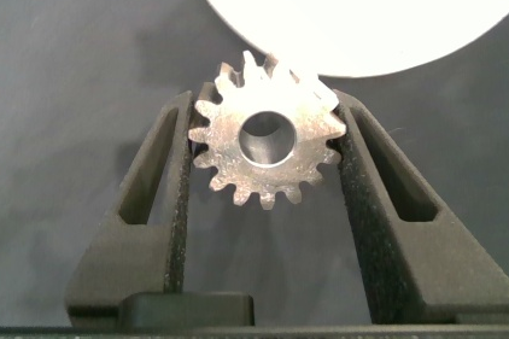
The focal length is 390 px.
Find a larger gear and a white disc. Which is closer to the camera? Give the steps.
Larger gear: pixel (268, 104), depth ≈ 9.7 cm
White disc: pixel (356, 12), depth ≈ 14.9 cm
Compare the depths: 9.7 < 14.9
Answer: larger gear
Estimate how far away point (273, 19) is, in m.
0.15
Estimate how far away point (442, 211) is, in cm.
7.6
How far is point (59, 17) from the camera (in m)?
0.16
